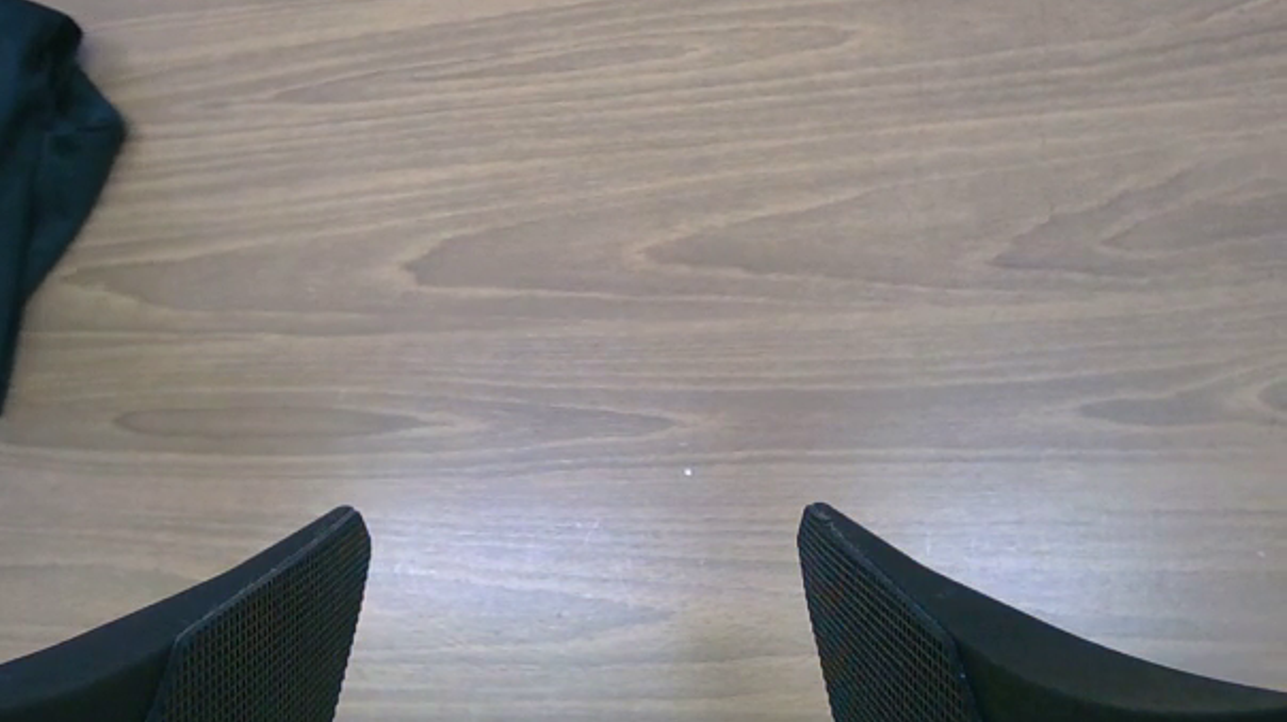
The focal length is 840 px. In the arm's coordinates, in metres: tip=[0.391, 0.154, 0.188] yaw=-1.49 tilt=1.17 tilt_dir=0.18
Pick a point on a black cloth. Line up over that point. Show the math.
Black cloth: at (20, 133)
Going straight down, the gripper lands at: (701, 598)
Gap right in the image: about -0.342 m
Gap up in the image: about 0.242 m
Image right, in the arm's axes = (cos(yaw), sin(yaw)) = (cos(-1.49), sin(-1.49)) = (0.081, -0.997)
Image up, in the arm's axes = (-sin(yaw), cos(yaw)) = (0.997, 0.081)
Move = gap right * image right + gap up * image up = -0.342 * (0.081, -0.997) + 0.242 * (0.997, 0.081) = (0.214, 0.361) m
Goal = tip + move = (0.391, 0.154) + (0.214, 0.361) = (0.605, 0.515) m
Distance to move = sqrt(0.214^2 + 0.361^2) = 0.420 m
Lined up before moving (within 0.02 m)? 0.420 >= 0.02, so no
